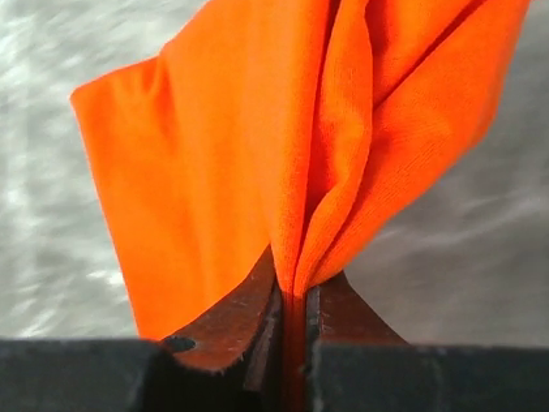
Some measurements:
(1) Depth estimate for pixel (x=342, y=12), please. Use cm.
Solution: 11 centimetres
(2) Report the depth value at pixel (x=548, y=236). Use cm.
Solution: 22 centimetres
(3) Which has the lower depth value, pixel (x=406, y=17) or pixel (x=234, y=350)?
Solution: pixel (x=234, y=350)
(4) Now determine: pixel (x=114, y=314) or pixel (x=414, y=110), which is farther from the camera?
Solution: pixel (x=114, y=314)
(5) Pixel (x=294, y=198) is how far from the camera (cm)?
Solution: 11 centimetres
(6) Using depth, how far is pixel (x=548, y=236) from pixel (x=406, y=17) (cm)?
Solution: 15 centimetres
